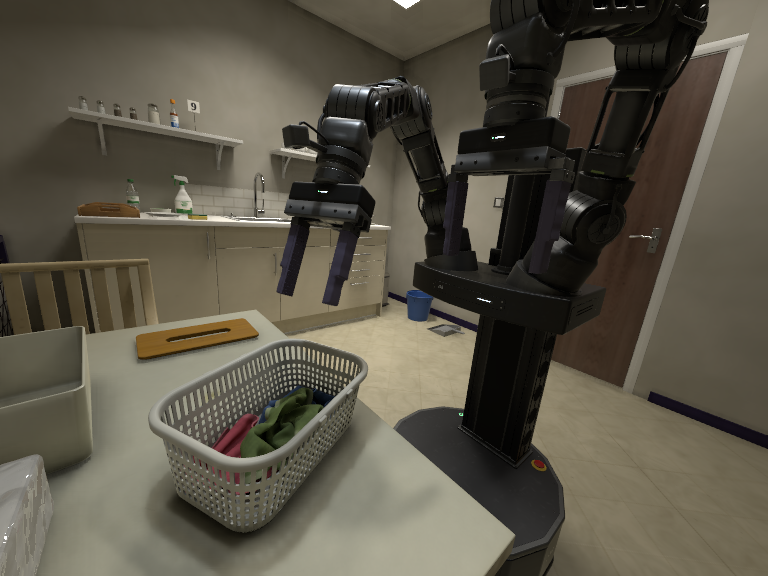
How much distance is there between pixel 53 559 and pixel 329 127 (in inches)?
20.28

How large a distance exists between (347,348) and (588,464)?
1589mm

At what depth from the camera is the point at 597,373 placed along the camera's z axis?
85.59 inches

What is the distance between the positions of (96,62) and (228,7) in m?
0.961

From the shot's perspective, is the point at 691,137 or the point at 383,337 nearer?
the point at 691,137

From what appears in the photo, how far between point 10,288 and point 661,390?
300.6 cm

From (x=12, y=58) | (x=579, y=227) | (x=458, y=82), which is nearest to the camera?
(x=579, y=227)

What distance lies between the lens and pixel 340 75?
9.223 ft

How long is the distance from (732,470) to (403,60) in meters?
3.993

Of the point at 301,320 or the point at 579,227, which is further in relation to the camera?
the point at 301,320

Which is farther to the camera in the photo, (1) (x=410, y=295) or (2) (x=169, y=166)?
(1) (x=410, y=295)

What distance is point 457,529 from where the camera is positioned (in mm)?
314

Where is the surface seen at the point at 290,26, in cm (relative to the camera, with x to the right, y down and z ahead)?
(-75.8, -211.9, 245.0)

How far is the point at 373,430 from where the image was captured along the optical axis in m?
0.445

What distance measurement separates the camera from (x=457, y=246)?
42.5cm

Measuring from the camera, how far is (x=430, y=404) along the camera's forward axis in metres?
1.741

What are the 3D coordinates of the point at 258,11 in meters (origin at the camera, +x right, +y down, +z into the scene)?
(-0.950, -2.093, 2.288)

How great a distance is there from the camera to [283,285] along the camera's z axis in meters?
0.404

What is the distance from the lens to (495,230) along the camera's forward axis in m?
2.634

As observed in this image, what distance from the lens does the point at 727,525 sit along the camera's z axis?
1.155 m

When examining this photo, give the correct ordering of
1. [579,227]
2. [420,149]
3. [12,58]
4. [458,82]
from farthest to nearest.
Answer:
[458,82], [12,58], [420,149], [579,227]

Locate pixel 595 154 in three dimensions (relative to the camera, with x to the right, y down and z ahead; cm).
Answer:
(40.2, -25.4, 57.4)

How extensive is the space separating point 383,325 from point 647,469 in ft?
6.466
